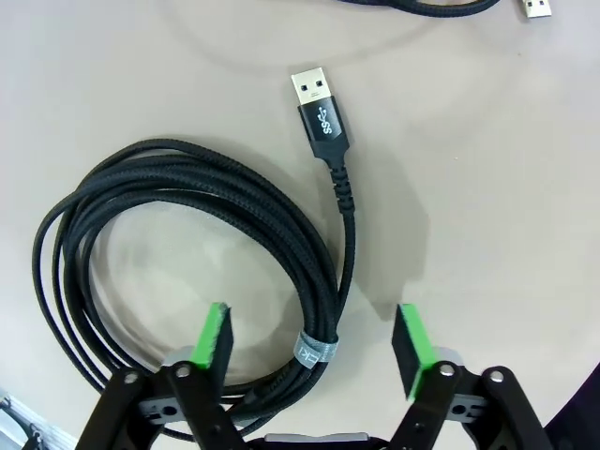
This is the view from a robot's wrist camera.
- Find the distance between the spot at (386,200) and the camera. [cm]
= 13.7
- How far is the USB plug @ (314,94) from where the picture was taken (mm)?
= 122
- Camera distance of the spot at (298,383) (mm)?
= 149
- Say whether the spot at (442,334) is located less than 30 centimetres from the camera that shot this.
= yes
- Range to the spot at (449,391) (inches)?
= 3.3
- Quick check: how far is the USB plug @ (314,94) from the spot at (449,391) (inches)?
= 4.4
